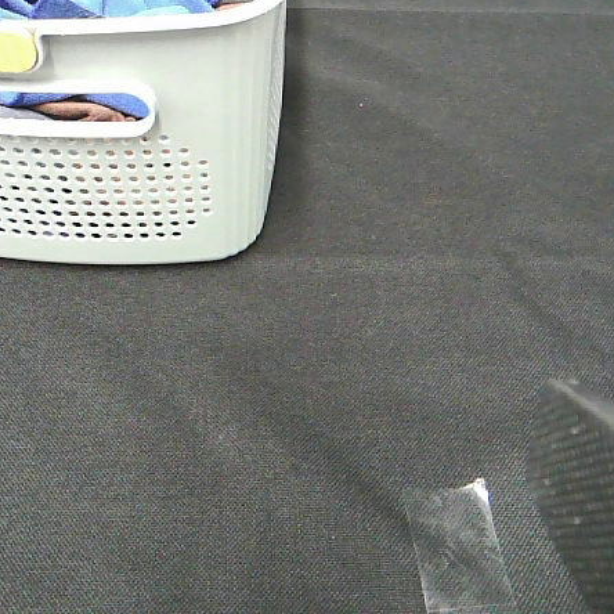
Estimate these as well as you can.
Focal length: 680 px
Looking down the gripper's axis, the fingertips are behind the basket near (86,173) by 28 cm.
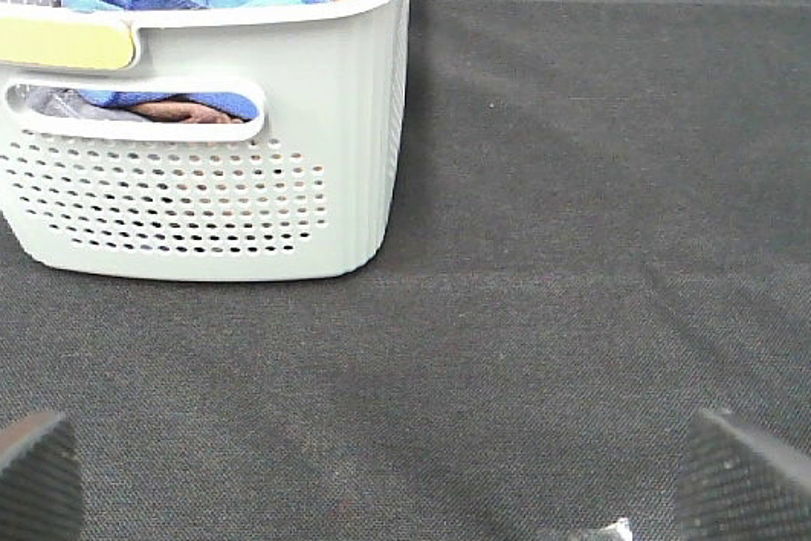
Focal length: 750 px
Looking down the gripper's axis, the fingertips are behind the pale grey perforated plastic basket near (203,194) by 29 cm.
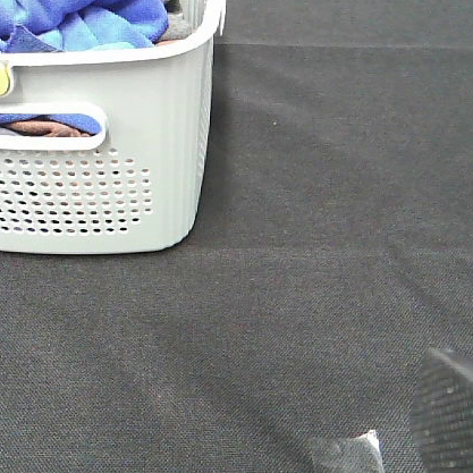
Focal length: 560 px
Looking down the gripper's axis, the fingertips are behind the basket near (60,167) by 28 cm.
